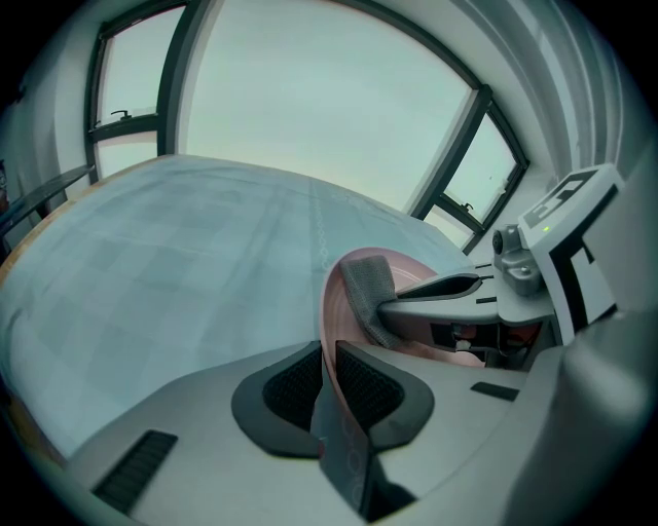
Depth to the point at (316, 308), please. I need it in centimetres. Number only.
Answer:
14.9
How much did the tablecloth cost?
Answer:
Can't tell from the photo.
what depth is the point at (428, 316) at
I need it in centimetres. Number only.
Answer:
9.5
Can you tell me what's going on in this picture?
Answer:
A wide-angle view from a gripper shows a pink plate with a small grey cloth on a covered table, with another gripper device reaching in from the right and windows behind.
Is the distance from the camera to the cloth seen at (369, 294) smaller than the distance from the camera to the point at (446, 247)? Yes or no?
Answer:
yes
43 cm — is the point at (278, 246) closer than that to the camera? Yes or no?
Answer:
yes
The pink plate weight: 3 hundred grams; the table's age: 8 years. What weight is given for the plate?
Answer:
3 hundred grams
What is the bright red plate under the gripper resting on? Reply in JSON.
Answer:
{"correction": "the plate is pink, not bright red", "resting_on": "a table covered with a pale blue-grey tablecloth"}
